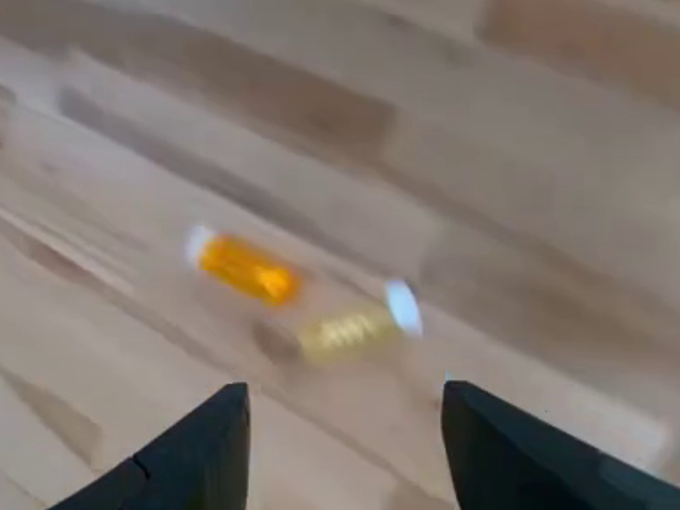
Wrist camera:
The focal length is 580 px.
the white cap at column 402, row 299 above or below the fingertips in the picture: above
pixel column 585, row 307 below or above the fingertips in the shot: above
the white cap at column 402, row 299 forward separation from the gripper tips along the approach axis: 20.0 centimetres
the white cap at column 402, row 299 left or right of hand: right
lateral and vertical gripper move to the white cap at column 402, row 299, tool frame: right: 4.4 centimetres, down: 5.2 centimetres
